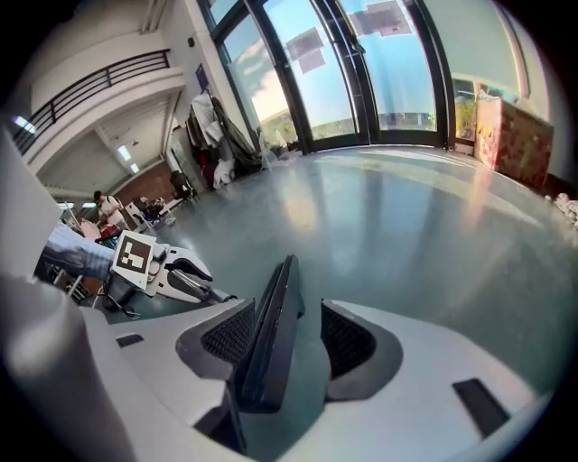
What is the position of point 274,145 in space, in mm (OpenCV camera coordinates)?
(-196, -1160, 1615)

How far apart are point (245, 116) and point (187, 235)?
2.159 m

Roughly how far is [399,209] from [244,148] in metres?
1.965

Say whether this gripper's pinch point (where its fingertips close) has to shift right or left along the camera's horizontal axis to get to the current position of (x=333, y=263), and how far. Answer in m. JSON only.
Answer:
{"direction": "right", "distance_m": 0.103}

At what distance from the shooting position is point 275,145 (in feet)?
5.310

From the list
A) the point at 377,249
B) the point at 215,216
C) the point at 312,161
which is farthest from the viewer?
the point at 312,161

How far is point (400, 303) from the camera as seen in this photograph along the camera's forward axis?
0.173 m

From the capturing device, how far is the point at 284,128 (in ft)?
5.400

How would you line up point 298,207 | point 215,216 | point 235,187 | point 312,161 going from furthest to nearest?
point 235,187 → point 312,161 → point 215,216 → point 298,207

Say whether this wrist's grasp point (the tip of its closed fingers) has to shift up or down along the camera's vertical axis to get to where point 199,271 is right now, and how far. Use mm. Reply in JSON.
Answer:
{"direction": "down", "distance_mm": 29}

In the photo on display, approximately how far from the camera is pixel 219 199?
1.144m

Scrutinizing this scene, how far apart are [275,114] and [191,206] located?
5.636 ft

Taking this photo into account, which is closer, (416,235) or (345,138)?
(416,235)

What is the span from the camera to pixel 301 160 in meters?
1.430

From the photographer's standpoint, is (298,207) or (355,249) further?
(298,207)

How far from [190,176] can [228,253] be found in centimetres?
353.3

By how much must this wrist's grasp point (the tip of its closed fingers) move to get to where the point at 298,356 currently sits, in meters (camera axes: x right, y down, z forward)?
(0.021, 0.134, 0.058)

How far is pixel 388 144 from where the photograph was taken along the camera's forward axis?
1.066 metres

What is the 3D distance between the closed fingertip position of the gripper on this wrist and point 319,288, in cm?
16.6

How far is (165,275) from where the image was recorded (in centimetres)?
20.2

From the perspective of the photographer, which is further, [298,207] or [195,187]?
[195,187]

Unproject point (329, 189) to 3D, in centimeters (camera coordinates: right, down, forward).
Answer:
(18.2, -20.2, 59.1)

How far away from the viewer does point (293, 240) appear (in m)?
0.386

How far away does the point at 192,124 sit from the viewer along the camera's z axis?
1.484 m

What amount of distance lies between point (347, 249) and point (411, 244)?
0.494 feet

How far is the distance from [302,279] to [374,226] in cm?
23.1

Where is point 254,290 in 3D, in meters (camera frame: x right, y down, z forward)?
(-0.078, 0.128, 0.291)
